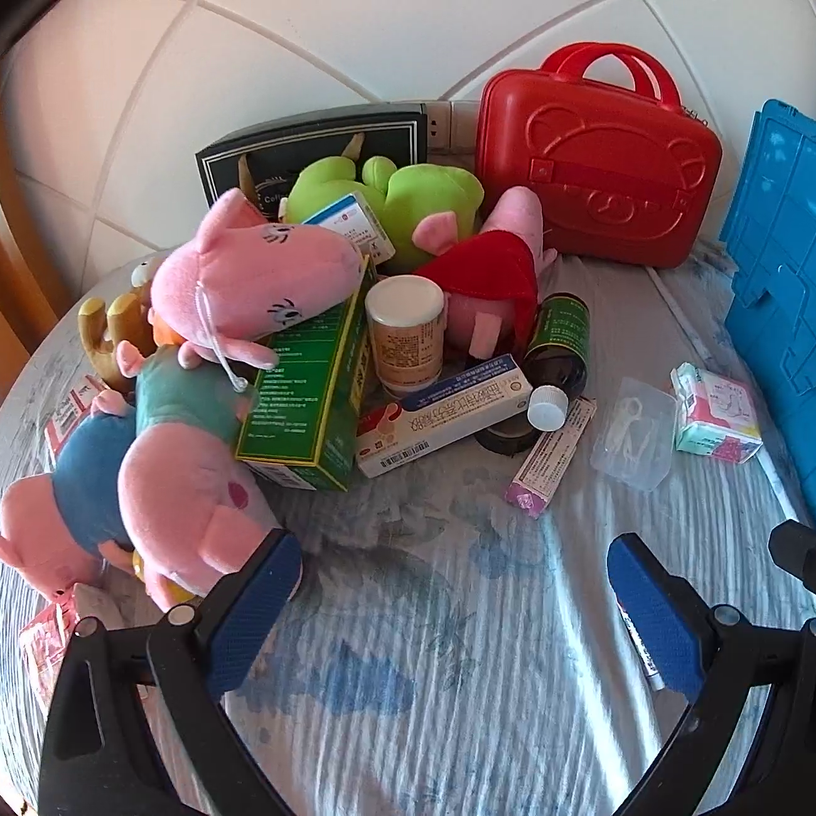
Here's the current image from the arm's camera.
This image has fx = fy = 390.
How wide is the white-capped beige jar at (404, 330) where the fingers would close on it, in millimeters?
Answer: 48 millimeters
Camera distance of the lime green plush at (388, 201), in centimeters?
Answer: 31.4 centimeters
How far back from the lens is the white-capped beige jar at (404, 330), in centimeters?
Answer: 23.0 centimeters
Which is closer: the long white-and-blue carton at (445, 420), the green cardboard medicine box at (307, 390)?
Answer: The green cardboard medicine box
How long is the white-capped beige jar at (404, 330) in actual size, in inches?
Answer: 3.2 inches
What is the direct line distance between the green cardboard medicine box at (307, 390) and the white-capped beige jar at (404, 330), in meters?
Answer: 0.069 meters
